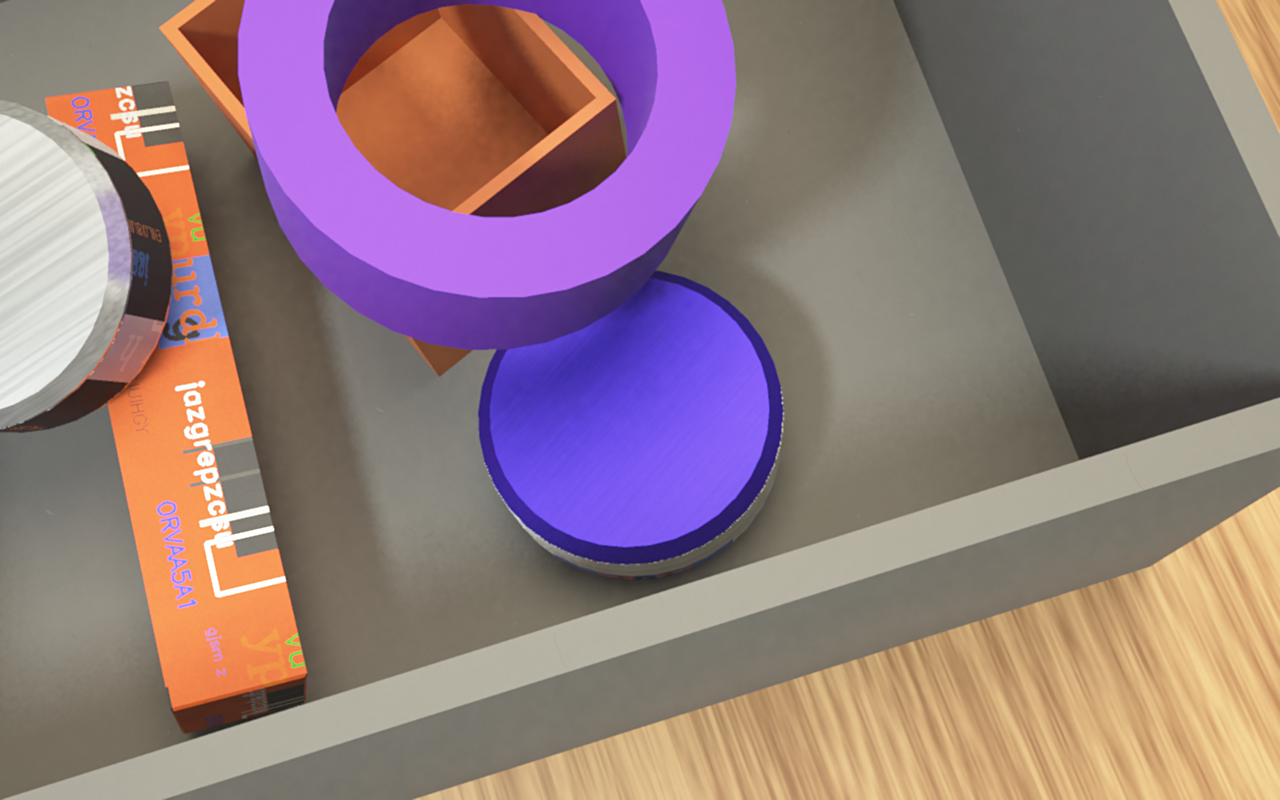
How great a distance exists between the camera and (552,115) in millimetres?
436

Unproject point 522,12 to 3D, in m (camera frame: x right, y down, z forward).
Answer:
(-0.031, -0.103, 0.387)

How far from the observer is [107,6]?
488 mm

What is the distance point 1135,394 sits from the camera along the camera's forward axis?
36.1 cm

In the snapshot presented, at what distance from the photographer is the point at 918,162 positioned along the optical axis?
45.2cm

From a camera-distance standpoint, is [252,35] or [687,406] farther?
[687,406]

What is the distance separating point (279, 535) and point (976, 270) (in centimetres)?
22.4

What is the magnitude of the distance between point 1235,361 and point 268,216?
295 mm

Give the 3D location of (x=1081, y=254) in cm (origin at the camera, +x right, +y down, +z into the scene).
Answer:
(11.1, -3.7, 36.8)

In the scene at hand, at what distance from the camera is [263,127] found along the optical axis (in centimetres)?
32.0

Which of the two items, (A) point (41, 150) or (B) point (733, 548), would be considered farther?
(B) point (733, 548)

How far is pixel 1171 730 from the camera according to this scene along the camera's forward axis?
40.4 cm

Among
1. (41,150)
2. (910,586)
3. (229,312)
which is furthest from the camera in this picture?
(229,312)

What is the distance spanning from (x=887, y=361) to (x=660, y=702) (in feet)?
0.44

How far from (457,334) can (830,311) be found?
135mm

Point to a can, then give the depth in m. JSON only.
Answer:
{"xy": [637, 432], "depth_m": 0.398}

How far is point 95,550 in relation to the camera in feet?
1.43

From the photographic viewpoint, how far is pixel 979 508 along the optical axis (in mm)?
254
